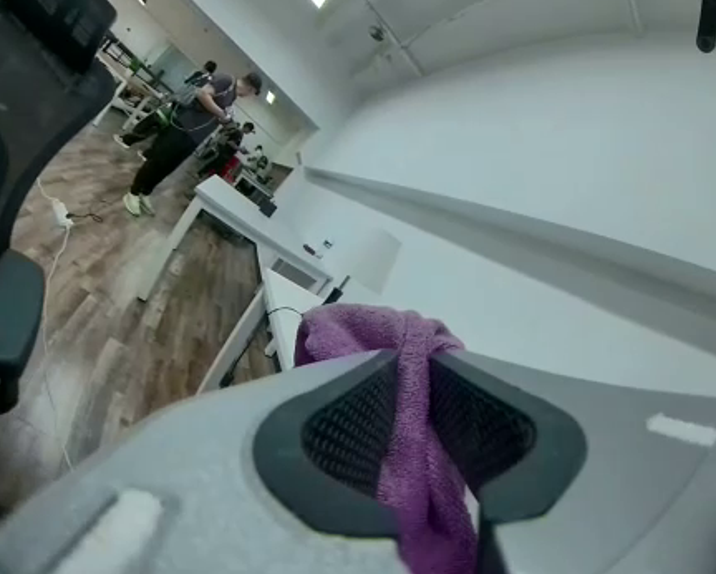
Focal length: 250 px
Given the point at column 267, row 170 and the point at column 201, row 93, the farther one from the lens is the point at column 267, row 170.
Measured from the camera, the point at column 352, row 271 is 0.70 m away.
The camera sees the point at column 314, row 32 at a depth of 2.58 m.
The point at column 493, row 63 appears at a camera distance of 1.30 m.
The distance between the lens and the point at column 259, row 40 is 2.41 m.
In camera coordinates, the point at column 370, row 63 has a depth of 2.58 m.
